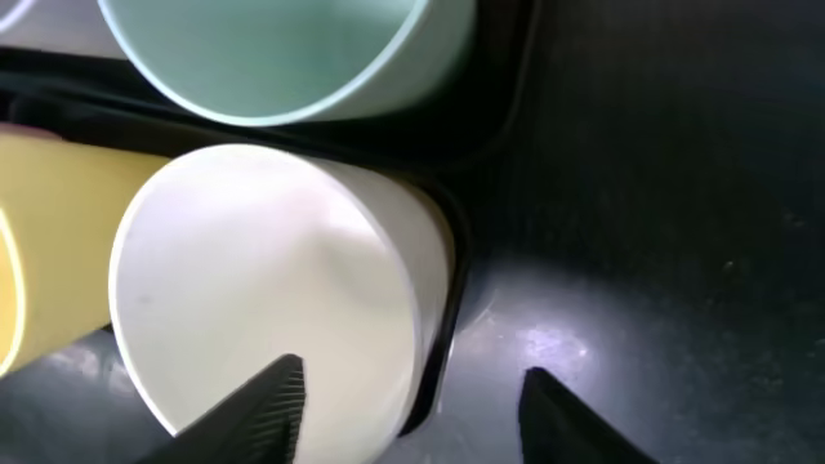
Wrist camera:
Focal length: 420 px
the yellow cup seen at (70, 182) lateral side relative to the gripper = Left
gripper-frame vertical shift to the yellow cup seen at (70, 182) = 3.3 cm up
lens-to-yellow cup seen at (70, 182) distance = 12.0 cm
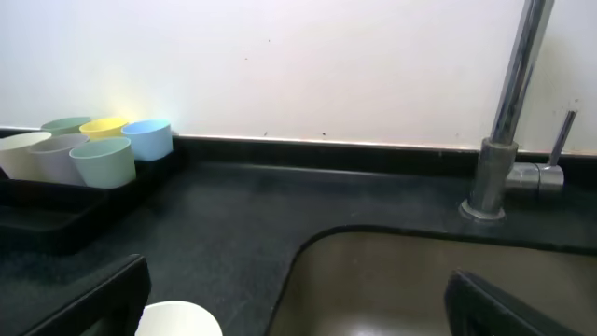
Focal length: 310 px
the faucet seen at (481, 208) lateral side relative to the gripper = Right
lens-to-faucet seen at (481, 208) distance = 39.0 cm
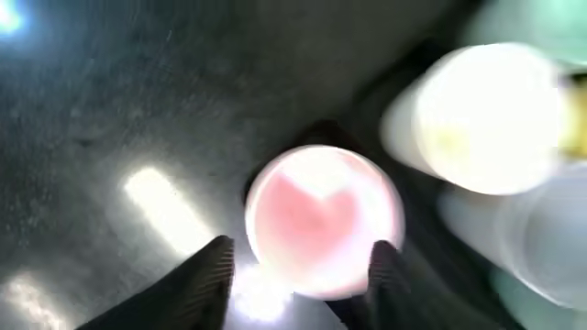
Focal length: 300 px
the white cup seen at (475, 123) lateral side relative to the gripper = Right
lens-to-pink cup seen at (323, 211) distance = 17.0 cm
